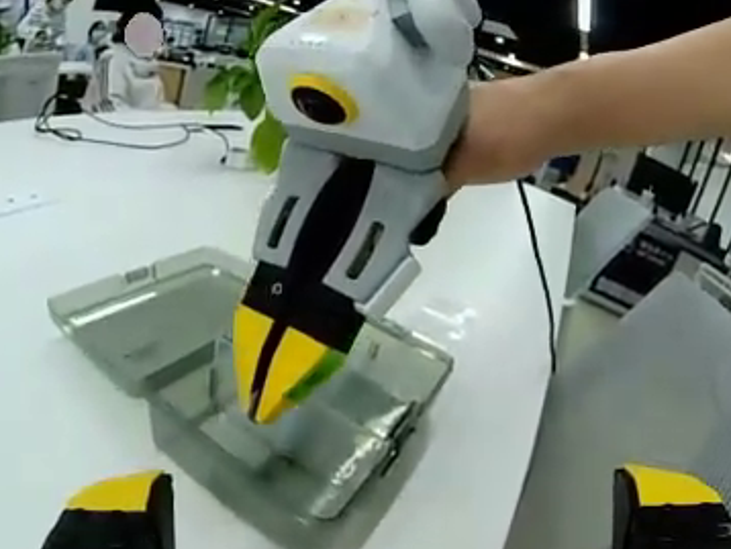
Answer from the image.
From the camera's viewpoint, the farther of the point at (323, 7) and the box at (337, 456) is the box at (337, 456).
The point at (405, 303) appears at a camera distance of 17.4 in.
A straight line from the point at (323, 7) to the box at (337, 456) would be 9.0 in long.
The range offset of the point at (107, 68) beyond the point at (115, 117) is 16.9 in.
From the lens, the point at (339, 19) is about 5.3 in away.
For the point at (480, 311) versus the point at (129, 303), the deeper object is the point at (480, 311).
